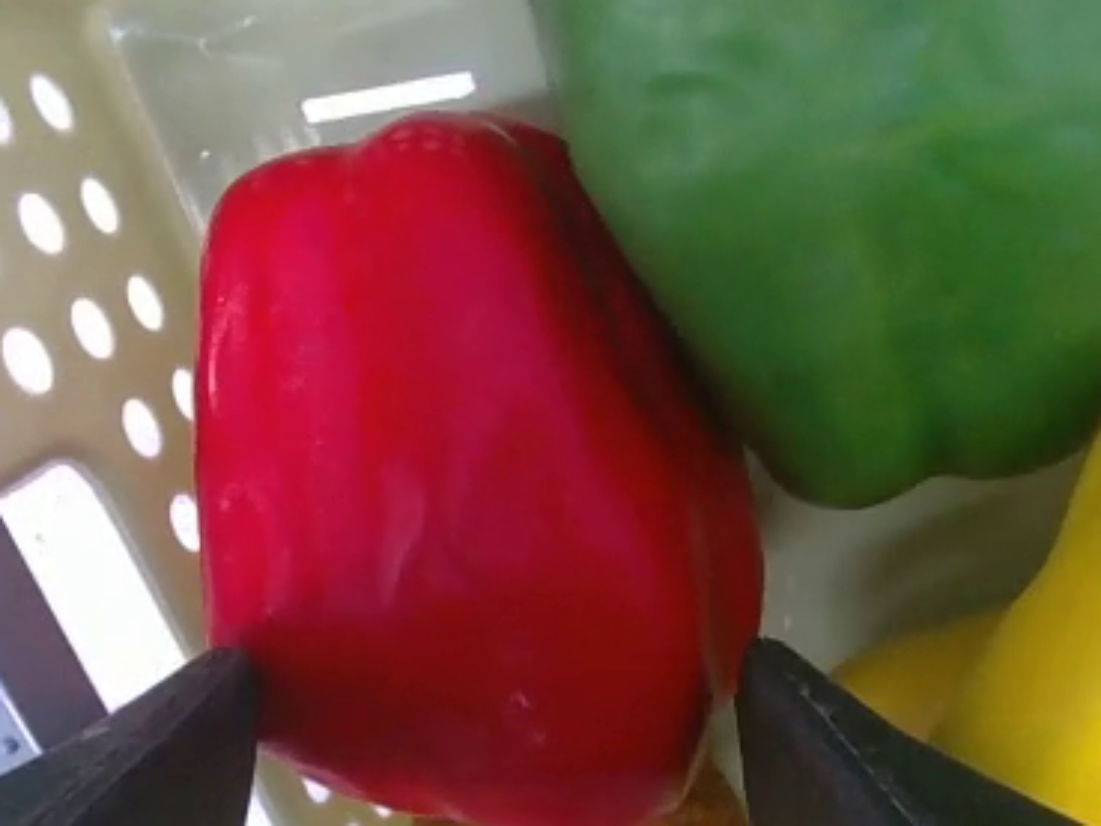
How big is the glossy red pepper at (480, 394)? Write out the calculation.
Real size ~ 7.8 cm
Edge pixels: (480, 117), (480, 824)
Size in pixels = 824 - 117 = 707 px
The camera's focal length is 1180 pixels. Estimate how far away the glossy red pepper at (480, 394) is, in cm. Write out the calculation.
Distance = focal length * real size / size in pixels = 1180 * 7.8 / 707 = 13.0 cm
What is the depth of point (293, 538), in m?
0.126
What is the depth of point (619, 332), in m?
0.130
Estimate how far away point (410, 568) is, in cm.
12.3
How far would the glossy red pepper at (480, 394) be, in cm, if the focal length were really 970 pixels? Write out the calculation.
Distance = focal length * real size / size in pixels = 970 * 7.8 / 707 = 10.7 cm
